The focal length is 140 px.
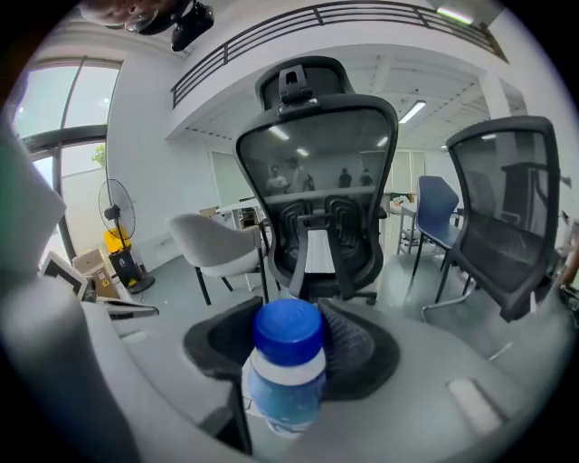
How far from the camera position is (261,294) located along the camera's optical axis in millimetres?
1078

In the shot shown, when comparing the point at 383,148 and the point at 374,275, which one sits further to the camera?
the point at 374,275

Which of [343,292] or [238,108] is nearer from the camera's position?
[343,292]

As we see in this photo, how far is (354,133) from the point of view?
0.300 m

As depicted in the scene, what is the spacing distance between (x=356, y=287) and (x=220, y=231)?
0.578m

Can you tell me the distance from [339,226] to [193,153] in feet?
12.097

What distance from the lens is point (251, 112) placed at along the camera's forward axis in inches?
92.08

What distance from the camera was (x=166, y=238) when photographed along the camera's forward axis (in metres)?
2.043

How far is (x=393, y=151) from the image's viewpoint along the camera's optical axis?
0.296 meters

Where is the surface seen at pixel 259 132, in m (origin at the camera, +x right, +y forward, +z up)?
(-0.093, 0.354, 0.296)

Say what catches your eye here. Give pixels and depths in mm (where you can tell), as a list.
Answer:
- blue cap (287,333): 76 mm
- small bottle (285,380)

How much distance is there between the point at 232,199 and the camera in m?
3.986

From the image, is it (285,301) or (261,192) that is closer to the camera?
(285,301)

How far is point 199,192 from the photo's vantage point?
2.832m

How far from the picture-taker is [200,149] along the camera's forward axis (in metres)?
2.727

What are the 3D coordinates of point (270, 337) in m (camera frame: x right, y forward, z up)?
(-0.013, 0.073, -0.068)

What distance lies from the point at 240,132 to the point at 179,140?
3.335 metres

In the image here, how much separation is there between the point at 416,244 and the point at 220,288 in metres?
2.287
